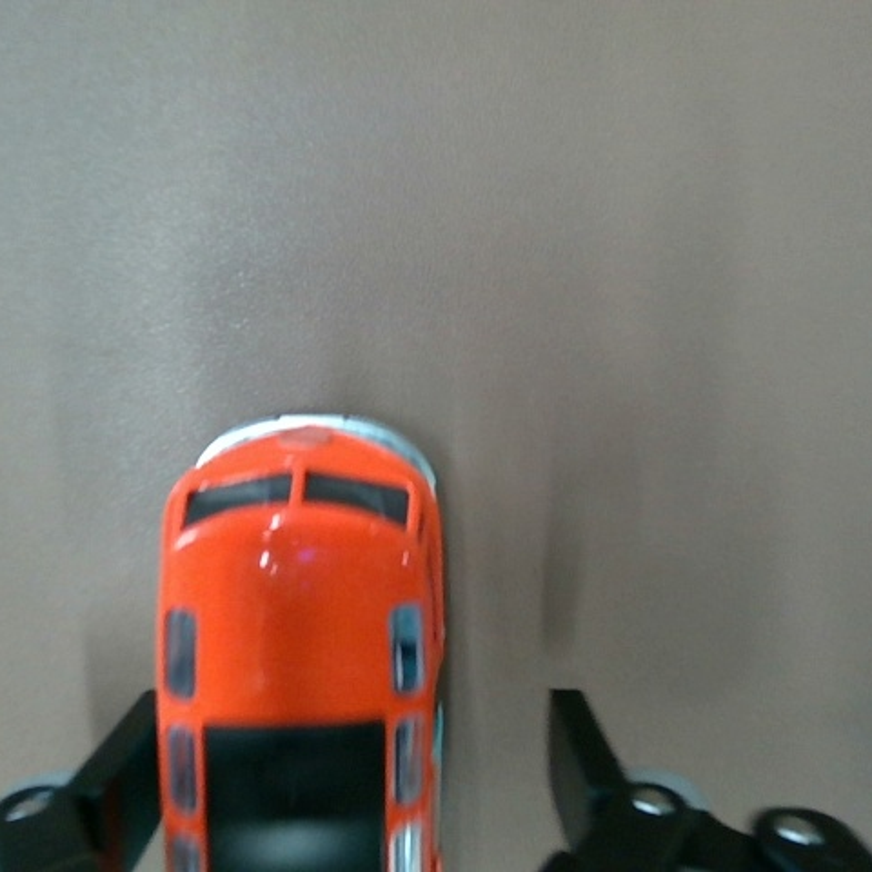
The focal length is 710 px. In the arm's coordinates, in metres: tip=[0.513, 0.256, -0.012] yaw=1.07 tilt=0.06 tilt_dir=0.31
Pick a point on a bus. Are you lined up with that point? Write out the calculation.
Bus: at (298, 636)
Going straight down, the gripper lands at: (364, 710)
Gap right in the image: about -0.008 m
Gap up in the image: about 0.039 m
Image right, in the arm's axes = (cos(yaw), sin(yaw)) = (cos(1.07), sin(1.07)) = (0.480, 0.877)
Image up, in the arm's axes = (-sin(yaw), cos(yaw)) = (-0.877, 0.480)
Move = gap right * image right + gap up * image up = -0.008 * (0.480, 0.877) + 0.039 * (-0.877, 0.480) = (-0.038, 0.012) m
Goal = tip + move = (0.513, 0.256) + (-0.038, 0.012) = (0.475, 0.268) m
Distance to move = sqrt((-0.038)^2 + 0.012^2) = 0.040 m
Lined up (within 0.02 m)? 0.040 >= 0.02, so no
